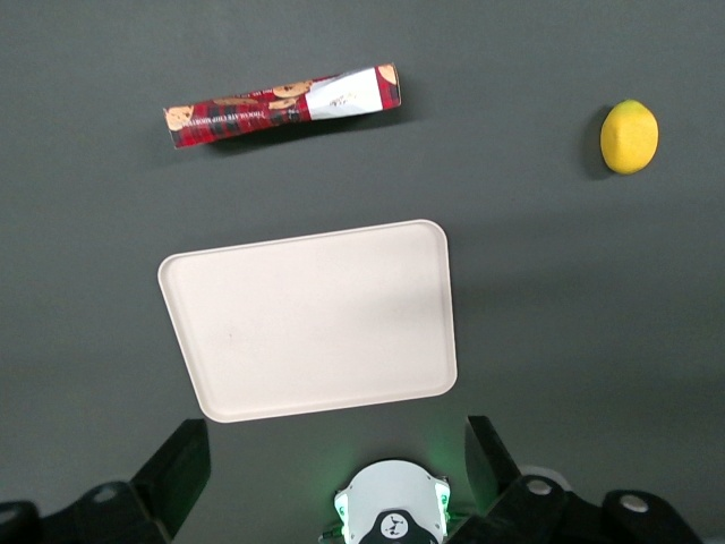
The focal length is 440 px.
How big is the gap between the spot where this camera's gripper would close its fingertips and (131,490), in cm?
7.2

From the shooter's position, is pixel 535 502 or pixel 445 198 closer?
pixel 535 502

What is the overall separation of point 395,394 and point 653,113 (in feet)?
1.57

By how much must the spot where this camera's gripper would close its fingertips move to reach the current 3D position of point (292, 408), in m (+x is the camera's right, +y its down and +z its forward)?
(-0.095, 0.139, 0.479)

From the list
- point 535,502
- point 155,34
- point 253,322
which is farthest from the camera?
point 253,322

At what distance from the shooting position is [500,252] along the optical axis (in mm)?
564

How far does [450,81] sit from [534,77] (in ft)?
0.31

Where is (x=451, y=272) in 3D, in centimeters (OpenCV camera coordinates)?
(11.2, -0.7, 57.4)

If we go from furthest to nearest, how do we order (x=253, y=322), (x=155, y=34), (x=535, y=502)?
(x=253, y=322), (x=155, y=34), (x=535, y=502)

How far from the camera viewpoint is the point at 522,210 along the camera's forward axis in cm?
54.5

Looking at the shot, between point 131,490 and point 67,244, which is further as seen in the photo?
point 67,244

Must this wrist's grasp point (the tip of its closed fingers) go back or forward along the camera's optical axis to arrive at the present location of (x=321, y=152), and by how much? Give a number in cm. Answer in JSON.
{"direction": "forward", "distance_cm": 35.9}

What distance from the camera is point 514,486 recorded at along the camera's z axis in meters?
0.10

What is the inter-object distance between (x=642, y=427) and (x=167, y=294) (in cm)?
71.6

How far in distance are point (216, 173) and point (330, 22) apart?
216 mm

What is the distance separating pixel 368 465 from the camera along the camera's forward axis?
0.69 meters

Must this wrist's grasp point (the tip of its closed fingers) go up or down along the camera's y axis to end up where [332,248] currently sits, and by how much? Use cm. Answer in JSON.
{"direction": "up", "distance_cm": 9.0}

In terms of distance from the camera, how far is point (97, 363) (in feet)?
2.04

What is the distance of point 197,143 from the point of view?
459mm

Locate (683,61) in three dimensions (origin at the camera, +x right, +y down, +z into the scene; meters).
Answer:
(0.354, -0.241, 0.487)

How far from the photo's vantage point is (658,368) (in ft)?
2.05

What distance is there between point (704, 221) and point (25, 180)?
0.84 metres

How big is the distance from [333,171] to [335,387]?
30.4cm

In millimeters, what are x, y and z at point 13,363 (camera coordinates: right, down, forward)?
(-496, 120, 614)

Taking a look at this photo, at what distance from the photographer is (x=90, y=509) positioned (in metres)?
0.10

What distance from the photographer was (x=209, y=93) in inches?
19.79
